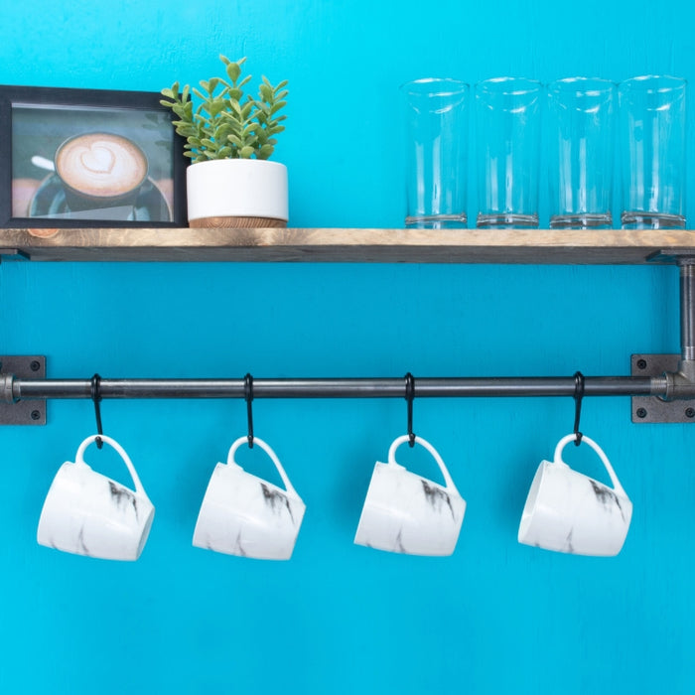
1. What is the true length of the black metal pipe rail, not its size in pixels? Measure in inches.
26.0
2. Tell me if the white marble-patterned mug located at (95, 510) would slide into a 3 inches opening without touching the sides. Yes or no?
No.
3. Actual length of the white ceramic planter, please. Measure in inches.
3.7
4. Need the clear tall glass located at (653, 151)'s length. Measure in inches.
5.9
